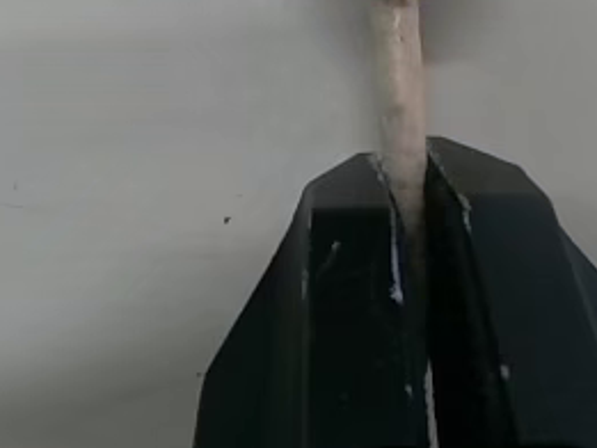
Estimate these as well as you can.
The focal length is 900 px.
<question>how far away is point [197, 174] from the camera in this shot
Report lengths in cm. Just the number.</question>
<answer>10.3</answer>
<question>Which of these is closer to the viewer: point [108, 426] or point [332, 282]?</question>
<answer>point [332, 282]</answer>
<question>how far is it point [197, 174] to point [495, 124]
Report lengths in cm. Just the number.</question>
<answer>3.5</answer>
<question>Please tell me the depth of point [85, 405] as seen from the camera. Report lengths in cm. Just the number.</question>
<answer>9.8</answer>
